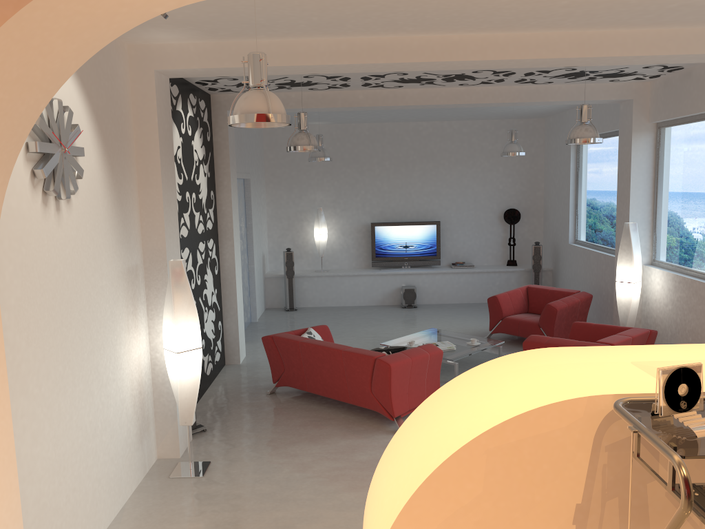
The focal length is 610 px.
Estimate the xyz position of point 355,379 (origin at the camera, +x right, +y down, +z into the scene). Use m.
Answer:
(0.03, 1.13, 5.96)

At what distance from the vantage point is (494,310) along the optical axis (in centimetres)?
885

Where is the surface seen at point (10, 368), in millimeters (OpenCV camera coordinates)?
(-1765, 535, 3152)

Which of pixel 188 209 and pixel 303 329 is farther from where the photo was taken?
pixel 303 329

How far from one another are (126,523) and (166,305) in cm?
162

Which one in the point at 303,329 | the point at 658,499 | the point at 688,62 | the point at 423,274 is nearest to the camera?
the point at 658,499

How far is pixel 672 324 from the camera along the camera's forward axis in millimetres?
7209

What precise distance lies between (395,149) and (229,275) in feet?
17.3

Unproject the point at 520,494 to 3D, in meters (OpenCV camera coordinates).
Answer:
(0.49, 0.67, 1.78)

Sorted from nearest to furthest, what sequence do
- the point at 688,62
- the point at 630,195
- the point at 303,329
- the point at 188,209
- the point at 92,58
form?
the point at 92,58 → the point at 688,62 → the point at 188,209 → the point at 303,329 → the point at 630,195

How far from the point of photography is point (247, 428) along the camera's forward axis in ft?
19.6

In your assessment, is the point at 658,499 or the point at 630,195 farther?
the point at 630,195

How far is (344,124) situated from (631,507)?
10.8 metres

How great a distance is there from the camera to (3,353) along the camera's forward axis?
88.2 inches

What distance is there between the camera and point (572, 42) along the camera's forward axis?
192 inches

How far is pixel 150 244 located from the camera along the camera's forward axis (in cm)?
511

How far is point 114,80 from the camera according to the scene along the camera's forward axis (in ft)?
15.1

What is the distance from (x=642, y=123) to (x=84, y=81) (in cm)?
654

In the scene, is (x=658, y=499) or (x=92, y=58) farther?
(x=92, y=58)

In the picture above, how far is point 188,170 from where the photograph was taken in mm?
6578

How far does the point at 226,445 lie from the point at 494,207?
8.12 meters

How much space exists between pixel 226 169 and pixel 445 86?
2934 millimetres

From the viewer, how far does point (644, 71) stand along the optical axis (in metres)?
6.80
